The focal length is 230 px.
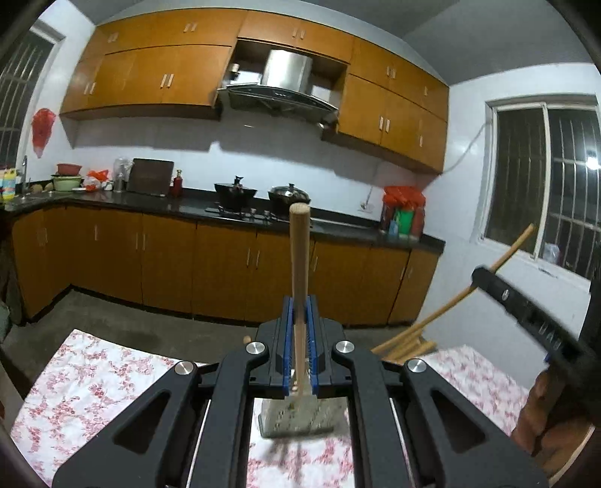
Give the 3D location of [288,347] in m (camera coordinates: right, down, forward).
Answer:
(-0.004, 0.038, 0.080)

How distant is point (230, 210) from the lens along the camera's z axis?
1.56 meters

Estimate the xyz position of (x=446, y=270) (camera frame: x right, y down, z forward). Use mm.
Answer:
(1265, 225, 1703)

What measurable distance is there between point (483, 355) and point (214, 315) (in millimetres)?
2001

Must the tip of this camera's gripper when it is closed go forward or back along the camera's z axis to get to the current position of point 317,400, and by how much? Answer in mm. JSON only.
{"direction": "forward", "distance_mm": 135}

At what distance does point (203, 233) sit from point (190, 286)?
38.1 cm

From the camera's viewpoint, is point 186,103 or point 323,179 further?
point 323,179

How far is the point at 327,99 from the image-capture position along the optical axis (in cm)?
180.6

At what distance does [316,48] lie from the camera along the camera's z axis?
132.6 centimetres

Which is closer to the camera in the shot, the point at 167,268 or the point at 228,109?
the point at 167,268

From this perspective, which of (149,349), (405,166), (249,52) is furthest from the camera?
(405,166)

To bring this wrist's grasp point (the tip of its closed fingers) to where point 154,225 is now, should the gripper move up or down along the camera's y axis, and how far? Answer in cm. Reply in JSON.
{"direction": "up", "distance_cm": 15.2}

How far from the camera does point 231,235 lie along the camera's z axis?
1.39m

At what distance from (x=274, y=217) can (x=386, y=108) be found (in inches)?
50.16

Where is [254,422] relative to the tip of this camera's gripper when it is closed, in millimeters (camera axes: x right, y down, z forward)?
(-79, 275, 178)

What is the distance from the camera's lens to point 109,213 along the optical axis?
1151 millimetres

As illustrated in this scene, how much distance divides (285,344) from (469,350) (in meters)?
0.90

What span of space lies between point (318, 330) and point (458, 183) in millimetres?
2153

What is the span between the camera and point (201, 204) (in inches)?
62.14

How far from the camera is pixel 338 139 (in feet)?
5.73

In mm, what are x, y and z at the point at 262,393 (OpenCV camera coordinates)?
(-12, 48, 63)

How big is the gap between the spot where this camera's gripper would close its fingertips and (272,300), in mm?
1489

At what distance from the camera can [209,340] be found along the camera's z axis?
4.382 feet

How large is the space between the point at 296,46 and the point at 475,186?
5.923 feet

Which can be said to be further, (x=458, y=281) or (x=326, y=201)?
(x=326, y=201)

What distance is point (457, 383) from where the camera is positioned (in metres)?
0.45

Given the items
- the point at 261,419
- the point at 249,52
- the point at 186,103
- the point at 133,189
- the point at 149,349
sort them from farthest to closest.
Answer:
the point at 133,189 → the point at 249,52 → the point at 186,103 → the point at 149,349 → the point at 261,419
